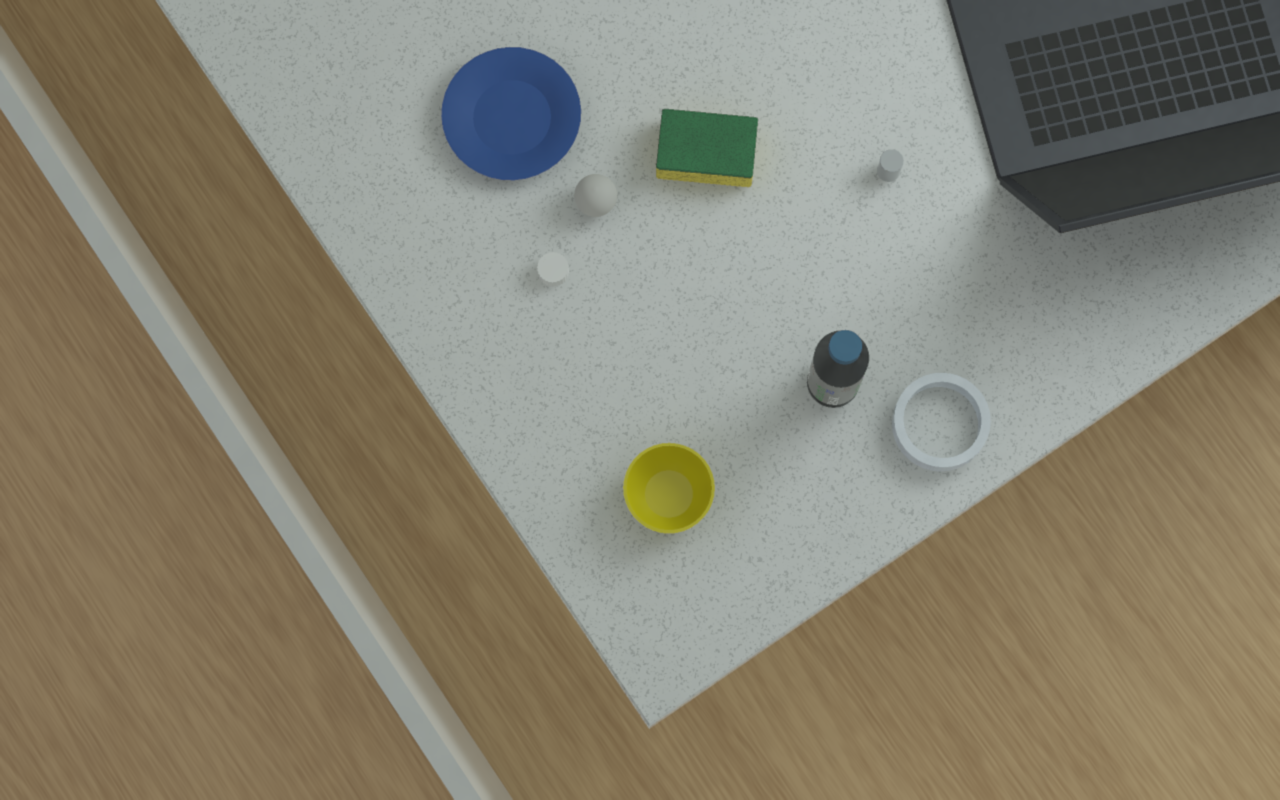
The distance from the camera to the plate at 511,113 comes out to two hundred forty centimetres.
The distance from the camera to the cylinder at 890,165 comes out to two hundred thirty-six centimetres.
Looking at point 523,565 and the laptop at 1124,101, the camera sits closer to the laptop at 1124,101.
The depth of point 1129,528 is three hundred sixteen centimetres.
The distance of point 1262,745 from the plate at 511,113 is about one hundred thirty-eight centimetres.
